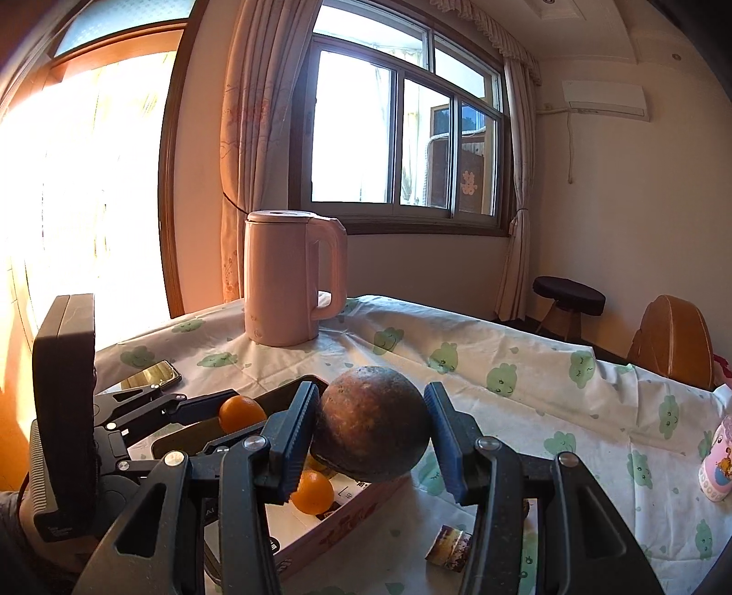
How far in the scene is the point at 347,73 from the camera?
105.0 cm

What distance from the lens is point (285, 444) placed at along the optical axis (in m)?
0.076

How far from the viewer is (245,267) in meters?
0.432

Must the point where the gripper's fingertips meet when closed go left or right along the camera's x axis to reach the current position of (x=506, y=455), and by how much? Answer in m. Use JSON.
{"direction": "right", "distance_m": 0.039}

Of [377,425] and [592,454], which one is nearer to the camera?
[377,425]

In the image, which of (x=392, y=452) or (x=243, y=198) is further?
(x=243, y=198)

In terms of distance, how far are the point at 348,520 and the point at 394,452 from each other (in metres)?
0.128

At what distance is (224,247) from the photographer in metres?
0.933

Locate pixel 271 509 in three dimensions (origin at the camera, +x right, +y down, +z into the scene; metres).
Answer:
(-0.082, 0.163, 0.185)

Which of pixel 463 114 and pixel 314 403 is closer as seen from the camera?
pixel 314 403

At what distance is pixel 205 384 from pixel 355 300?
30.3 cm

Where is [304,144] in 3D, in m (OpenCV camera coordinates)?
(-0.279, -0.734, 1.027)

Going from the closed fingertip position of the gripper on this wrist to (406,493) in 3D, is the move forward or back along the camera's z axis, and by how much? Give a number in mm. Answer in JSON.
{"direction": "forward", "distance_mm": 82}

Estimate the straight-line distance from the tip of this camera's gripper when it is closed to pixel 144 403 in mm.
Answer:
166

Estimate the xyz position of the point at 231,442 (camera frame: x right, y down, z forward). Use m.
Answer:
(-0.080, 0.074, 0.138)

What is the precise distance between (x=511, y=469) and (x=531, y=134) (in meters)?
2.564

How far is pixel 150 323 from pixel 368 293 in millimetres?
1075

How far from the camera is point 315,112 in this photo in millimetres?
1011

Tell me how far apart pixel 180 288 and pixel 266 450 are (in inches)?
44.57

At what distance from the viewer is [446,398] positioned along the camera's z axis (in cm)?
10.1

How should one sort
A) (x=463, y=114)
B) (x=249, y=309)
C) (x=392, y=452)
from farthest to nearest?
1. (x=463, y=114)
2. (x=249, y=309)
3. (x=392, y=452)

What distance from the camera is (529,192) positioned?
6.104ft

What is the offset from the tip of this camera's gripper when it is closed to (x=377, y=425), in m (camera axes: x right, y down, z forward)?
(0.002, 0.000, -0.040)

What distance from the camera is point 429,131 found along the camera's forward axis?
4.868ft

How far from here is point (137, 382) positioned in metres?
0.300

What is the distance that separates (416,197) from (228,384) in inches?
61.66

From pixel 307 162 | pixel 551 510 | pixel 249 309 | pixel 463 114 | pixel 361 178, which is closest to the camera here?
pixel 551 510
